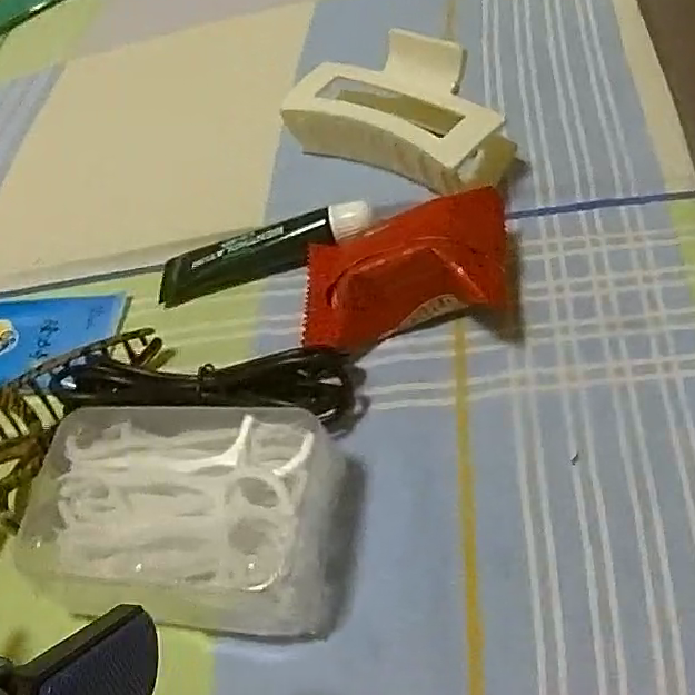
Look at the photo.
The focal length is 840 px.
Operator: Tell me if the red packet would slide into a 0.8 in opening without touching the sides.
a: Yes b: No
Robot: b
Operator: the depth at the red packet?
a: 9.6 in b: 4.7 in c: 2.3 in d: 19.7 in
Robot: a
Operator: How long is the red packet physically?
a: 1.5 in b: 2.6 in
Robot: b
